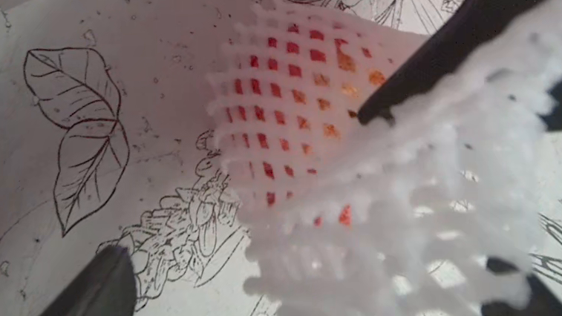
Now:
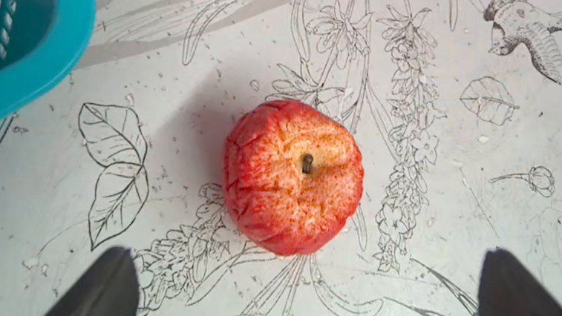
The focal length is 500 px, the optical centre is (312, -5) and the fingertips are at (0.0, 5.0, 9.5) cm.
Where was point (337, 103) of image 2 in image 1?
[369, 5]
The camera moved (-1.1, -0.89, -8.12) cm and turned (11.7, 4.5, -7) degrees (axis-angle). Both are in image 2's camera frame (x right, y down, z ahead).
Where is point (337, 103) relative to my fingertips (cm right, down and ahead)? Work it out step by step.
Same point in image 1: (369, 5)
Lens distortion: small
Without the rotation = (369, 5) rotated by (-11.7, -4.5, 7) degrees = (322, 113)
Disparity in x = 322 - 337 = -15 px
Pixels from centre = 322 - 312 = 10 px
Depth = (focal length · move right - pixels from centre · move ahead) / disparity = (500 · (-1.1) - 10 · (-8.12)) / (-15) = (-550 - (-81.2)) / (-15) = -468.8 / (-15) = 31.3 cm
Right of the camera ≈ 1.6 cm
Down from the camera ≈ 6.4 cm
Offset = (right, down, depth) - fingertips = (1.6, 6.4, 31.3) - (0.0, 5.0, 9.5) = (1.6, 1.4, 21.8) cm
If I closed now, would that point be between the fingertips? no
